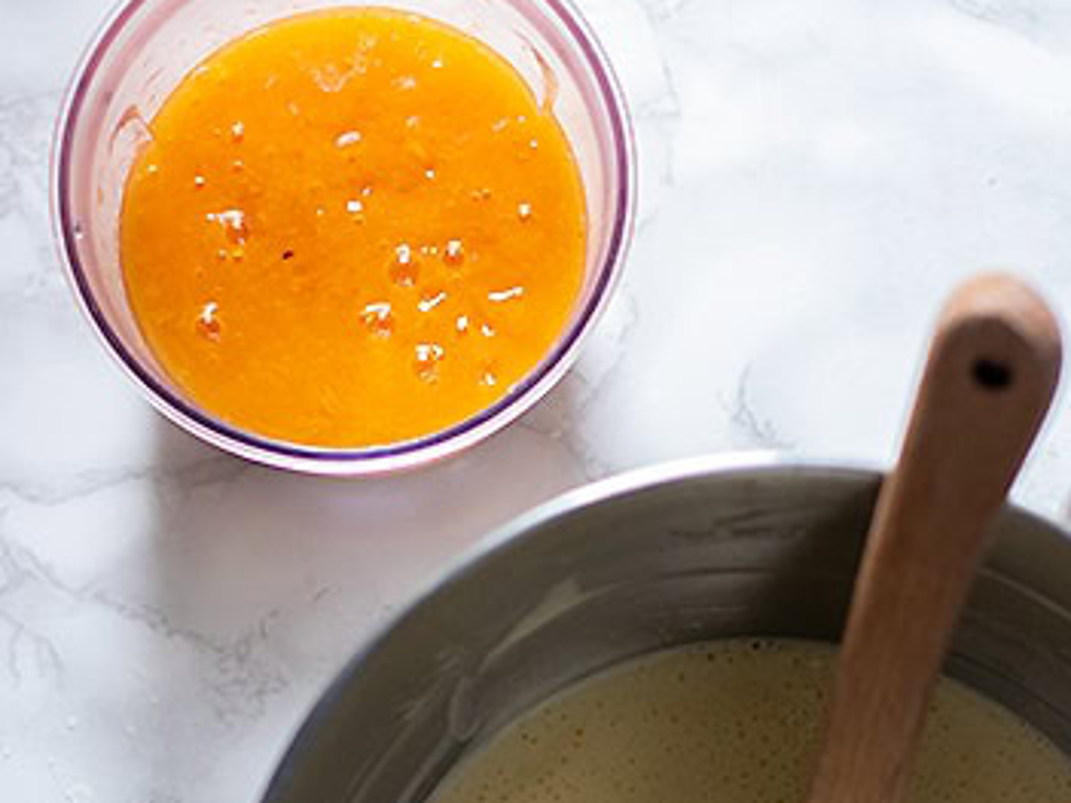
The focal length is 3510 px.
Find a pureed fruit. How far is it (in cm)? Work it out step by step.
Location: (352, 227)
Opposite edges: (126, 270), (578, 190)
Size in the image = √((578 − 126)² + (270 − 190)²) = 459 px
Real size ≈ 10.2 cm
Depth = focal length × real size / size in the image = 3510 × 10.2 / 459 = 78.0 cm
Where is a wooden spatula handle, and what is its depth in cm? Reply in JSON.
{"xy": [919, 593], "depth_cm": 65.4}
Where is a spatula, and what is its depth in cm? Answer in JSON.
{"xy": [895, 642], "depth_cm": 66.4}
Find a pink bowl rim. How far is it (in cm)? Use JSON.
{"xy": [584, 303], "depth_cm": 77.0}
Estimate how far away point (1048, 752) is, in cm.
76.8
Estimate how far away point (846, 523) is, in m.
0.719
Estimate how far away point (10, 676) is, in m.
0.788
